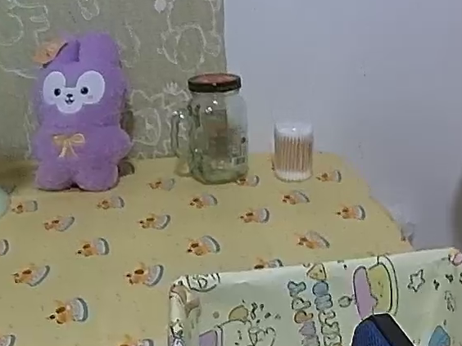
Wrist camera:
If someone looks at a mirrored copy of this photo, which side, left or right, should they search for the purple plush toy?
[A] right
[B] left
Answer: [A] right
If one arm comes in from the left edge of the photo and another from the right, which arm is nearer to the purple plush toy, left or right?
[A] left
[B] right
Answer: [A] left
